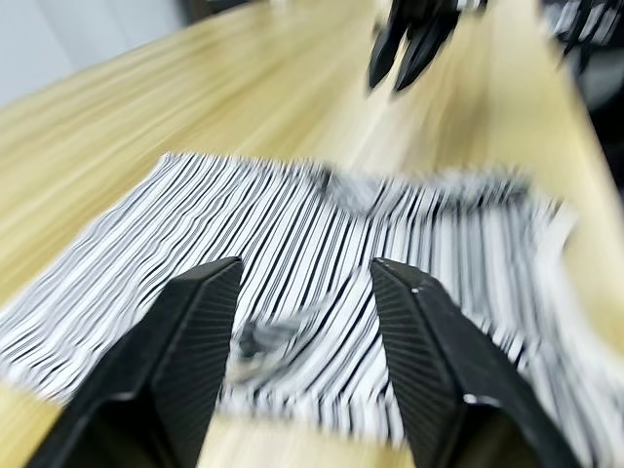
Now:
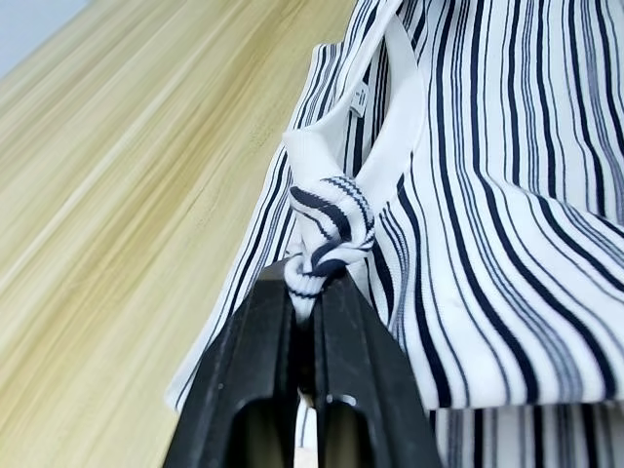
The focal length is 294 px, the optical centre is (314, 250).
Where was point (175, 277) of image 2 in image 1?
[35, 308]
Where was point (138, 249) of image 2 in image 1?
[17, 284]
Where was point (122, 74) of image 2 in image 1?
[62, 144]
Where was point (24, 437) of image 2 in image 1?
out of view
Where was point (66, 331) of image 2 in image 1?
out of view
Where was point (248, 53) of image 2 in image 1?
[161, 144]
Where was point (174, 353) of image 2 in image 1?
[12, 363]
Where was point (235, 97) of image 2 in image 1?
[137, 176]
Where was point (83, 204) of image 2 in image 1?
out of view
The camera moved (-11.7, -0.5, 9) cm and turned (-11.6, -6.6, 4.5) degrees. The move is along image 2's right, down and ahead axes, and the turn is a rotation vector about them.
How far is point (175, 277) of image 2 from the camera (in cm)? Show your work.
Same point in image 1: (35, 308)
Lens distortion: small
Corrected for the turn = (35, 308) rotated by (11.6, 6.6, -4.5) degrees = (101, 263)
Parallax in x = 101 - 175 = -74 px
Pixels from centre = 101 - 314 = -213 px
Depth = (focal length * move right - pixels from centre * move ahead) / parallax = (294 * (-11.7) - (-213) * 9) / (-74) = (-3439.8 - (-1917)) / (-74) = -1522.8 / (-74) = 20.6 cm
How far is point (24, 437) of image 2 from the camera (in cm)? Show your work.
Same point in image 1: out of view, so can't triangulate
Estimated depth ≈ 17.1 cm
